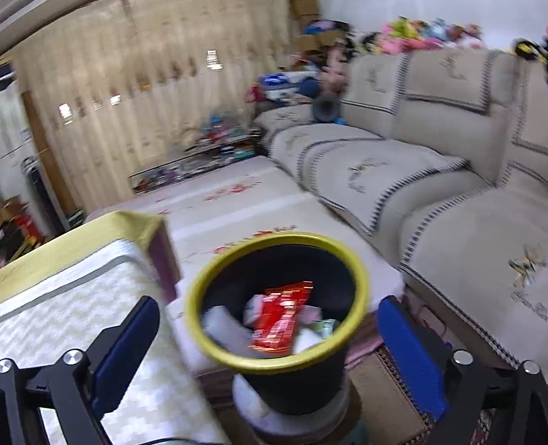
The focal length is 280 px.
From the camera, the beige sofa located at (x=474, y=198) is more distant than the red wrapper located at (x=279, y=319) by 0.354 metres.
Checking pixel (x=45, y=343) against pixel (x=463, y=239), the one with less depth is pixel (x=45, y=343).
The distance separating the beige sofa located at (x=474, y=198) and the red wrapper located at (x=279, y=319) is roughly 0.751 metres.
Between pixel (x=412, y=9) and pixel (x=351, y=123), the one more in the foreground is pixel (x=412, y=9).
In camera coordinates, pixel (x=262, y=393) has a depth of 0.363 metres.
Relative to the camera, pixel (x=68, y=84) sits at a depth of 1.953 metres.
